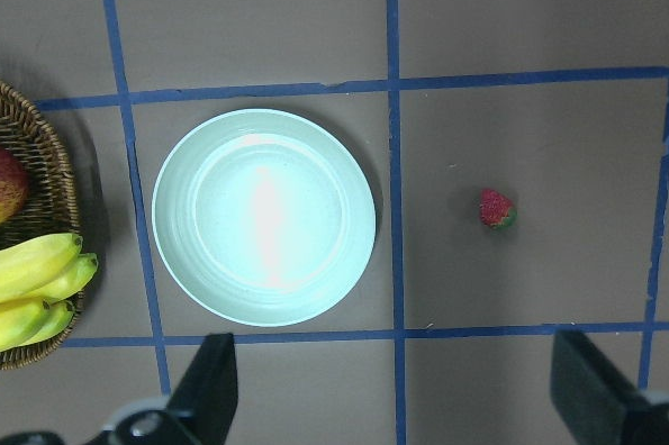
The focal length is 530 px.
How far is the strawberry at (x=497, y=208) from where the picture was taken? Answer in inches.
17.8
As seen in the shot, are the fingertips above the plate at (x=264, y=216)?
no
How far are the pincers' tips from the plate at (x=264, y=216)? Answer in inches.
13.2
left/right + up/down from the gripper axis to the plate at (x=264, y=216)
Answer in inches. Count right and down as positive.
-4.0, 1.1
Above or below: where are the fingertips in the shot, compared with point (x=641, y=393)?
above
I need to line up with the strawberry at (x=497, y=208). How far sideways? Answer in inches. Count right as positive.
4.1
